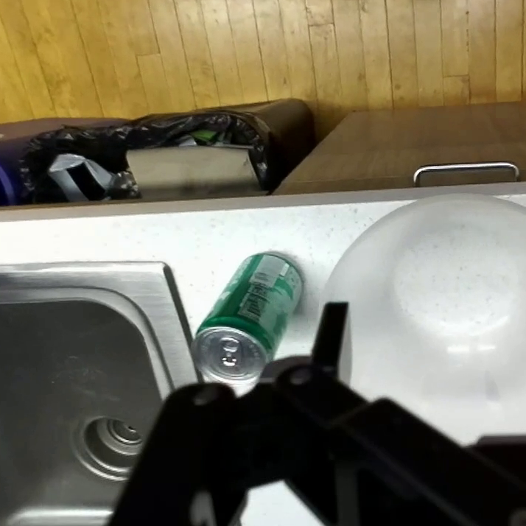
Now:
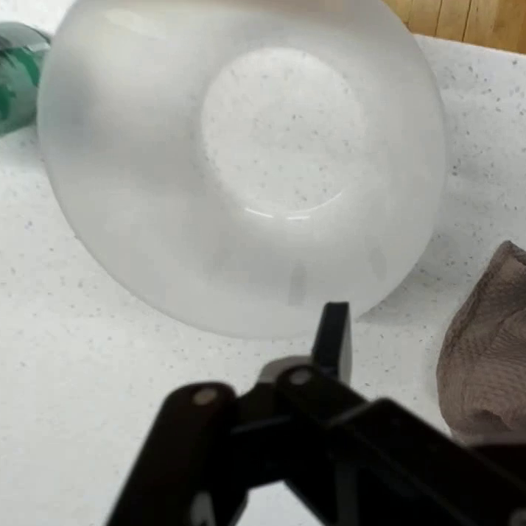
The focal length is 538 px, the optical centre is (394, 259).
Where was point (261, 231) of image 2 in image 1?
[450, 353]
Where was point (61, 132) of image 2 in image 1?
hidden
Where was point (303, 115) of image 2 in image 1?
[468, 265]
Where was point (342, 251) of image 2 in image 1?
[520, 361]
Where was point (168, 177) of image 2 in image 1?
[381, 333]
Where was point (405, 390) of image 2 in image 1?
out of view
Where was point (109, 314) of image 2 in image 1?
hidden
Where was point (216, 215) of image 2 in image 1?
[416, 349]
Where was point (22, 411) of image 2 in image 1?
[285, 507]
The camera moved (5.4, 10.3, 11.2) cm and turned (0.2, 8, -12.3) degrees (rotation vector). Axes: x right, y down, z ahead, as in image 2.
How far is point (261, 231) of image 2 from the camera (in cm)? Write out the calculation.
In image 1: (450, 353)
Lens distortion: small
Corrected for the turn = (450, 353) rotated by (-0.2, -8, 12.3) degrees = (354, 356)
Parallax in y = 356 - 231 = 125 px
Pixels from centre = 356 - 259 = 97 px
Depth = (focal length * move down - pixels from centre * move ahead) / parallax = (538 * 10.3 - 97 * 11.2) / 125 = (5541.4 - 1086.4) / 125 = 4455 / 125 = 35.6 cm
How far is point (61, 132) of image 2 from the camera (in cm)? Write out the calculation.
In image 1: hidden, so can't triangulate
Depth by eye ≈ 26.2 cm
